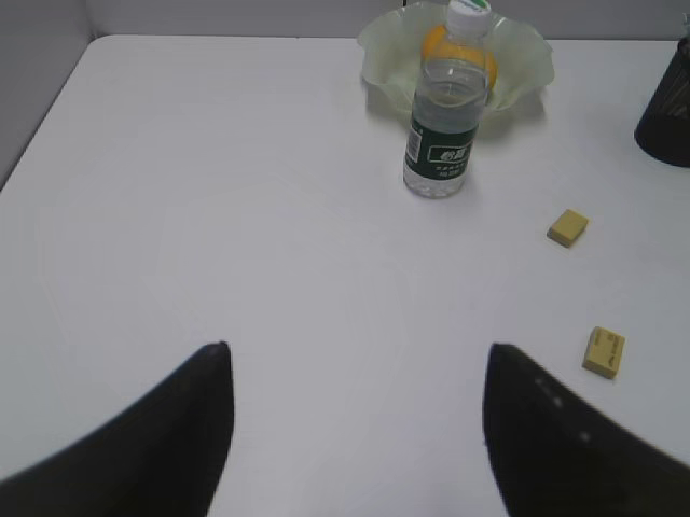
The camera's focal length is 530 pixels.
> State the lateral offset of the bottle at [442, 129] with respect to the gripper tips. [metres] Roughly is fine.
The TCP must translate sideways to align with the bottle at [442, 129], by 0.08 metres right.
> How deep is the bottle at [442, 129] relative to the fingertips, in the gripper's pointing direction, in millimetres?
The forward offset of the bottle at [442, 129] from the gripper's fingertips along the tool axis is 344 millimetres.
